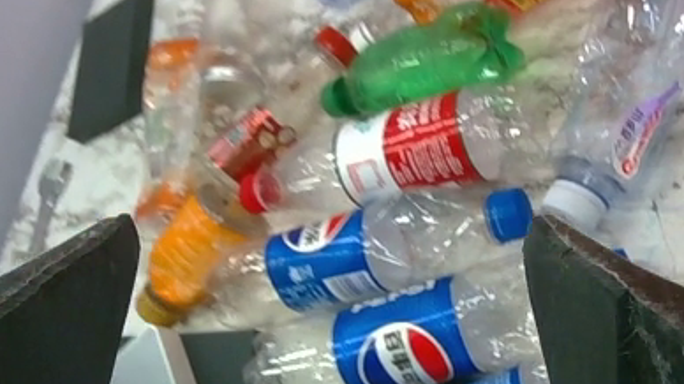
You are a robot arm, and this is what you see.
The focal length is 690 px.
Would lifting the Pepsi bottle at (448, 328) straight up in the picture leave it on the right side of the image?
yes
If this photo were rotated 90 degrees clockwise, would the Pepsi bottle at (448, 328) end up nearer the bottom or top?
bottom
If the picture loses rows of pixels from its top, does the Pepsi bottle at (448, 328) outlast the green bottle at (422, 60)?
yes
